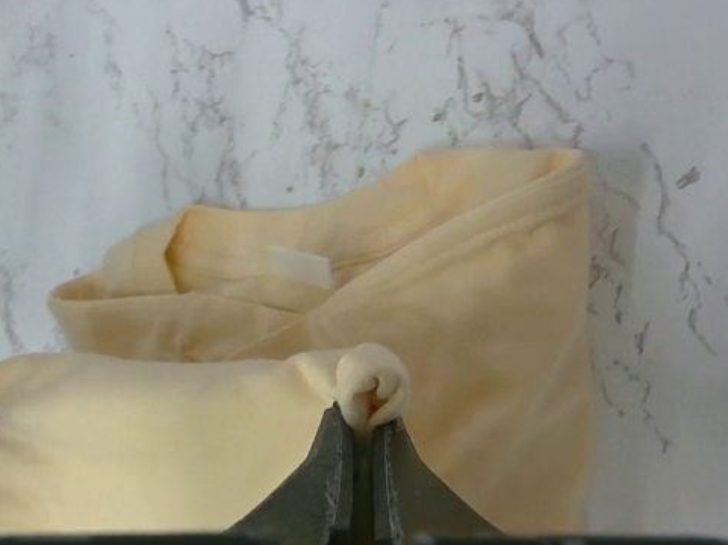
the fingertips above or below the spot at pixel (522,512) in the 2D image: Above.
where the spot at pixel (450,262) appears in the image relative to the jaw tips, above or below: Above.
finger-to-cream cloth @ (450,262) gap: 0.075m.
